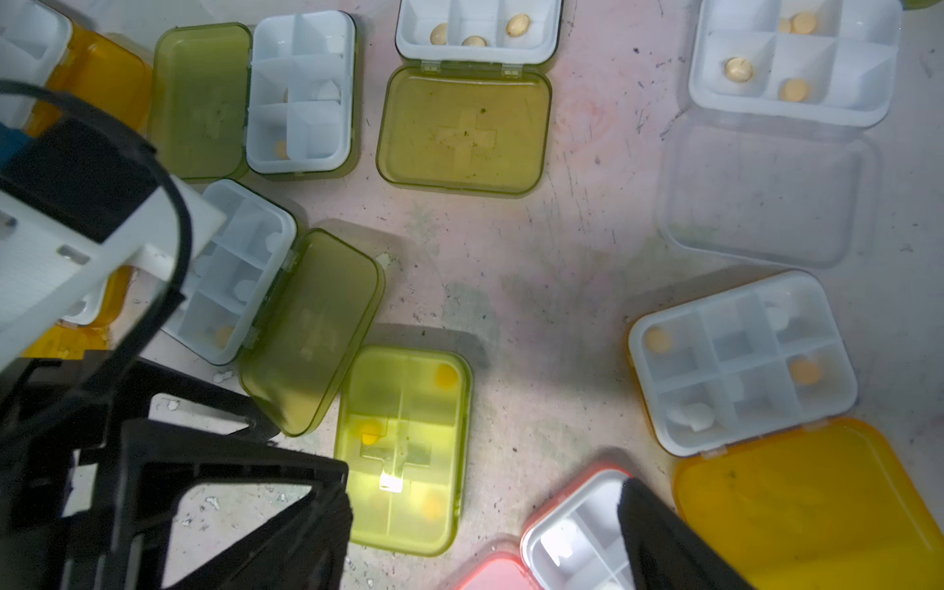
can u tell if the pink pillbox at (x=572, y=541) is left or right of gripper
Right
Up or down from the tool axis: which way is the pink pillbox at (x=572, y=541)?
Down
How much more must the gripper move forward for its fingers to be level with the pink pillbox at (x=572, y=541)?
36 mm
